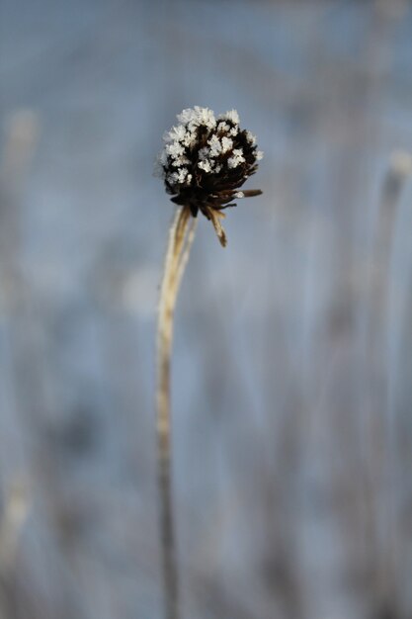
Question: What's the spatial distance between the point at (209, 199) and the dried stem at (162, 397) in centimetres? Return JSON.
Answer: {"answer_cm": 3.8}

Question: For the log: distance between the point at (206, 158) and the point at (226, 147) in centimetres? Return JSON.
Answer: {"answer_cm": 0.4}

Question: At what distance from the camera does the point at (206, 158) appear in centimetres? Return JSON.
Answer: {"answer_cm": 14.6}

